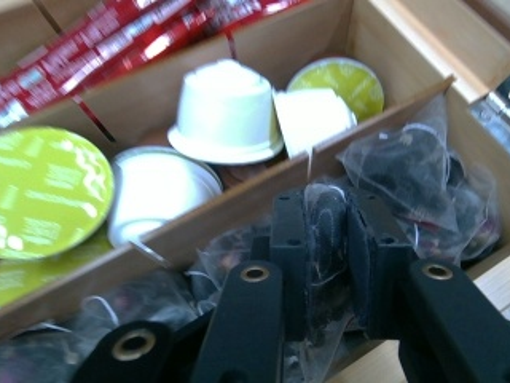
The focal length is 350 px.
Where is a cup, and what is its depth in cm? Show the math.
Location: (225, 133)
Edges: (226, 59), (226, 163)
Span in pixels = 163 - 59 = 104 px
Real span ≈ 4.6 cm
Distance from the camera = focal length * real span / span in pixels = 350 * 4.6 / 104 = 15.5 cm
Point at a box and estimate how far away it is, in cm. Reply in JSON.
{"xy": [432, 48], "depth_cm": 15.1}
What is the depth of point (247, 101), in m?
0.143
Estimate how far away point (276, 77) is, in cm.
18.2
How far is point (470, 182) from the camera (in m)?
0.151
